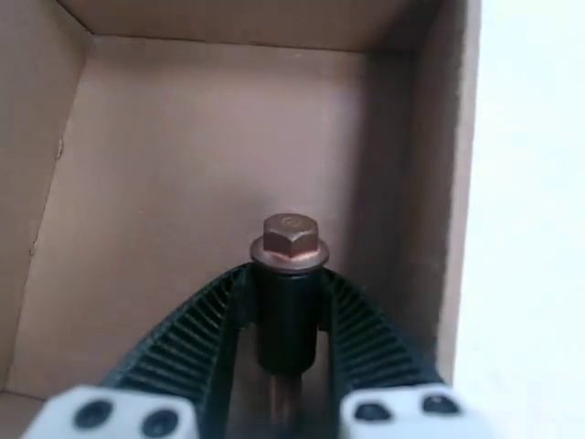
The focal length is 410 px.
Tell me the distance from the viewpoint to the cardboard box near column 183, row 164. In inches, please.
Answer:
Close to 6.6 in.
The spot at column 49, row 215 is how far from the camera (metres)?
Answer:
The depth is 0.171 m.
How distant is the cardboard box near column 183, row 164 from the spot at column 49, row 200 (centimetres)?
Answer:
Straight line: 5.8 cm.
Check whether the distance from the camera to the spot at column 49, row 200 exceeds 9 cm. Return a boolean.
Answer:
true
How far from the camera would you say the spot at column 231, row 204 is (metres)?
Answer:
The camera is 0.162 m from the spot at column 231, row 204.
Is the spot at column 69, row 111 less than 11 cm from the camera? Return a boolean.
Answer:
false
